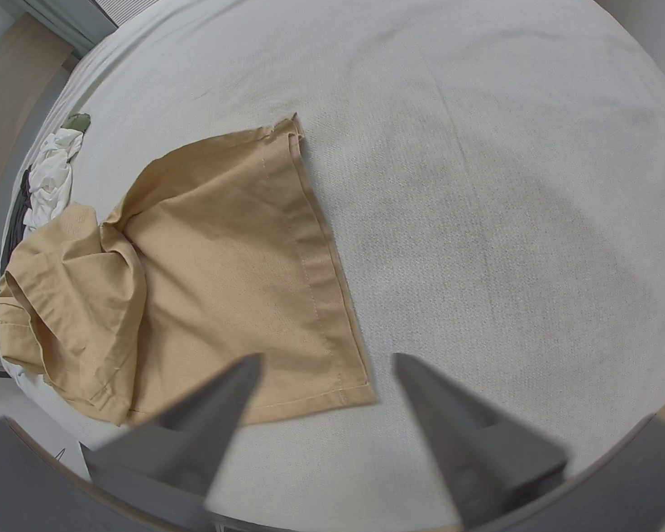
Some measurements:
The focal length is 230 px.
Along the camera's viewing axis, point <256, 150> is 17.4 cm out.
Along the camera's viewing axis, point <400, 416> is 13.7 cm out.
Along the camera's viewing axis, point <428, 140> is 15.2 cm out.
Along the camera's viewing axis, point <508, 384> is 12.6 cm out.
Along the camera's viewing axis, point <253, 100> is 19.3 cm out.
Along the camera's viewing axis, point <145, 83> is 25.3 cm out.
